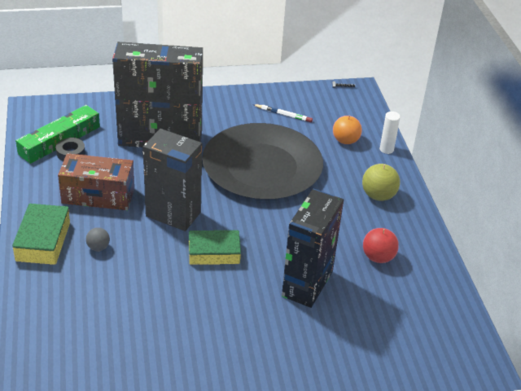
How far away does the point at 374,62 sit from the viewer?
12.714 ft

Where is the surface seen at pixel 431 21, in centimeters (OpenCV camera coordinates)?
(80.2, -81.8, 417.2)

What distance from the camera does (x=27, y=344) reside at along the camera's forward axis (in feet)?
4.74

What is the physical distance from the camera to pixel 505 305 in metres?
1.81

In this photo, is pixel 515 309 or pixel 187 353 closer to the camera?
pixel 187 353

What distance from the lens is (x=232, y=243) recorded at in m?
1.60

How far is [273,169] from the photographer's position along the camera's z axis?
1.81 meters

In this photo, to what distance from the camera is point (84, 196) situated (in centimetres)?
168.7

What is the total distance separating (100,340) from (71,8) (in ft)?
7.74

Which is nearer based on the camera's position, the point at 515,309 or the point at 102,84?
the point at 515,309

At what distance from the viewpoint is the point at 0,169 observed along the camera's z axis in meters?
3.20

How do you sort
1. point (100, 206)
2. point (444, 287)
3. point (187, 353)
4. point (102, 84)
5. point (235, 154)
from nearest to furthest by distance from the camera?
point (187, 353)
point (444, 287)
point (100, 206)
point (235, 154)
point (102, 84)

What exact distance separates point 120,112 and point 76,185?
20.3 cm

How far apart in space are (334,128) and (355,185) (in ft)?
0.50

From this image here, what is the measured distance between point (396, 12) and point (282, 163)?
259.2cm

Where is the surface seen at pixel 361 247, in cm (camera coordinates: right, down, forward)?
(19.0, 9.7, 166.0)

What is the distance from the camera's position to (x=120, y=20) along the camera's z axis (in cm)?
361.9
